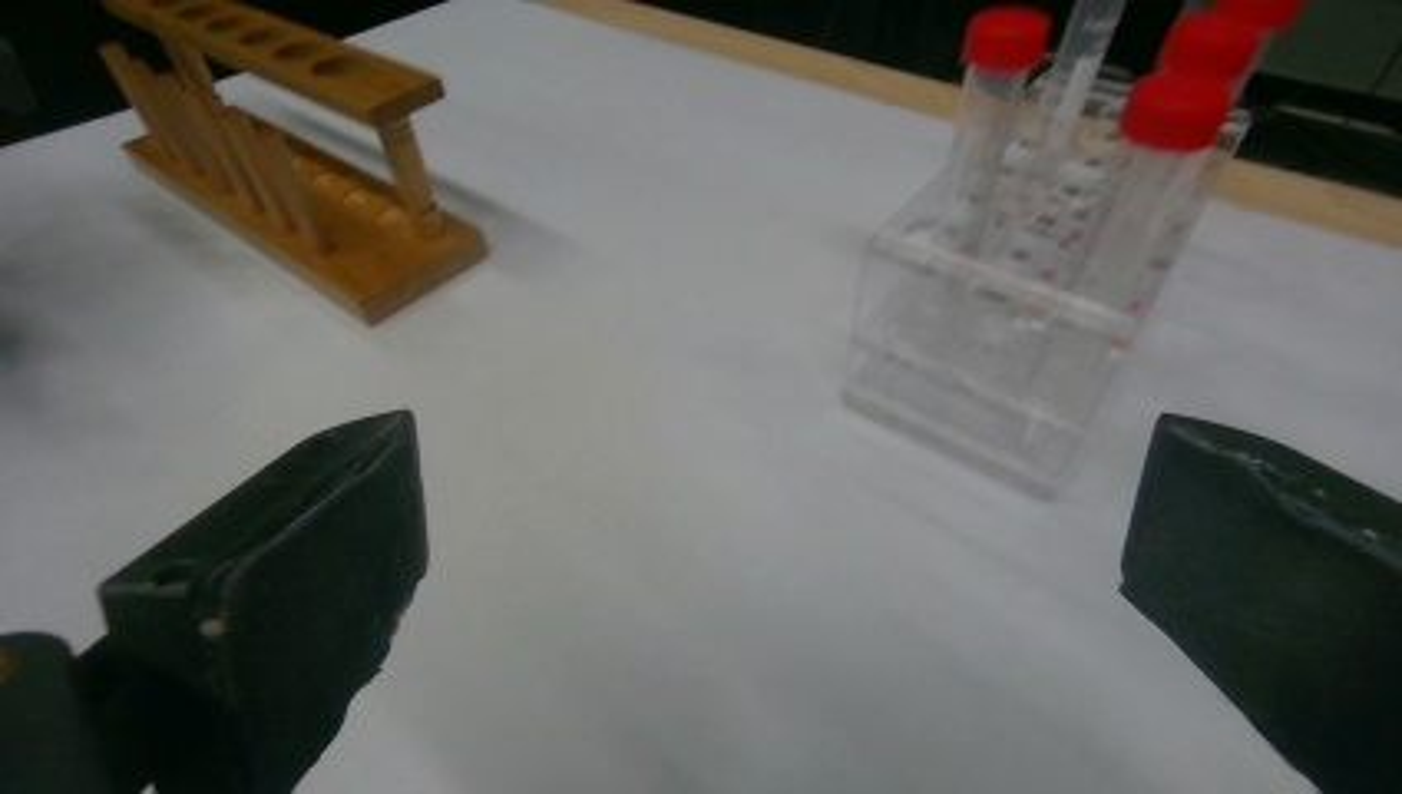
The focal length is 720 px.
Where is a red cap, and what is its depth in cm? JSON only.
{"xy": [1006, 54], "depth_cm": 19.5}
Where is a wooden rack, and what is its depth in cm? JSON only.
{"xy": [358, 233], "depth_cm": 33.5}
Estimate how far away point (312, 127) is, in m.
0.45
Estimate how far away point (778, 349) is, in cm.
29.4
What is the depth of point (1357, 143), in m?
1.59
